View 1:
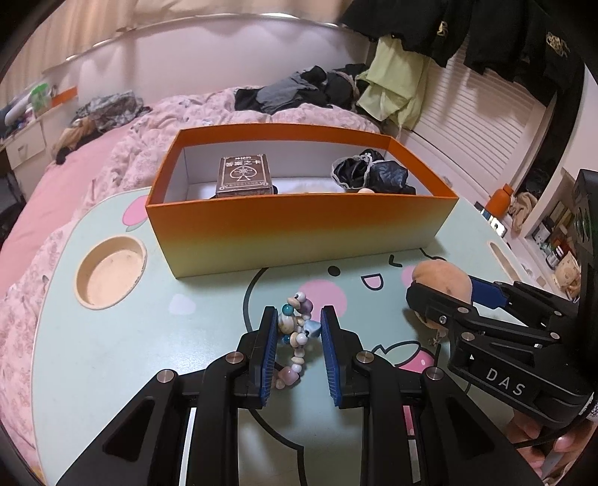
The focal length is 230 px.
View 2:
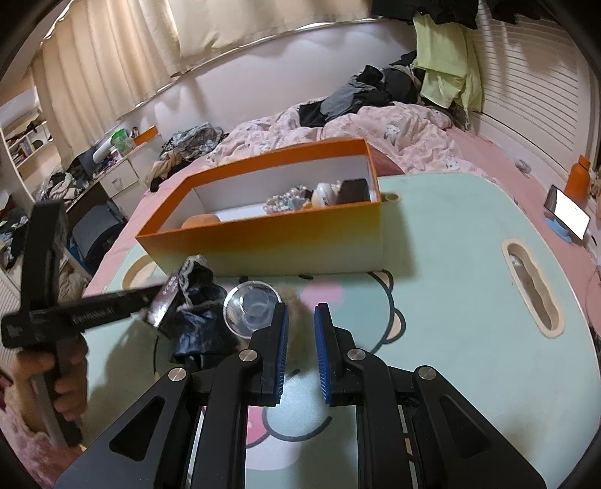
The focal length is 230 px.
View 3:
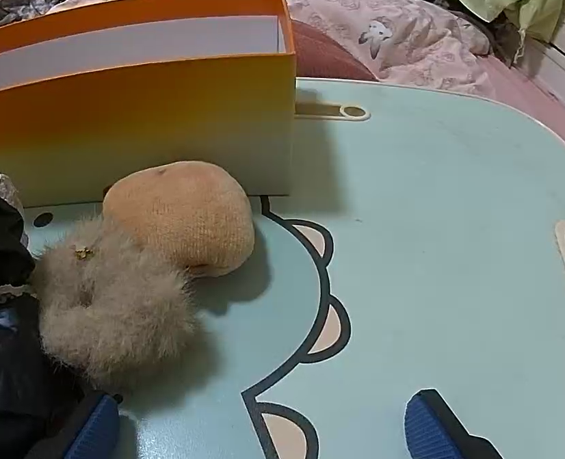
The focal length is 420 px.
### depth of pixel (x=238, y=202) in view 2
About 30.7 centimetres.

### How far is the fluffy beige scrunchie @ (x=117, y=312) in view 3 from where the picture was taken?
The camera is 10.7 centimetres from the fluffy beige scrunchie @ (x=117, y=312) in view 3.

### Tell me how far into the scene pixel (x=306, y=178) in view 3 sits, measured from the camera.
20.0 centimetres or so.

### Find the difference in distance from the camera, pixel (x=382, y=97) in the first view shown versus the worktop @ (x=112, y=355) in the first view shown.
Depth difference is 76.2 centimetres.

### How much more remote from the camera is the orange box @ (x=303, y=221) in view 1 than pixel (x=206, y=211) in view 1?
Close to 2.5 centimetres.

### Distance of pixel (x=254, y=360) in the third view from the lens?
Its depth is about 12.8 centimetres.

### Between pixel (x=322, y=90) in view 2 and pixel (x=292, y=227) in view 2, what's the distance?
Best guess: 137.6 centimetres.

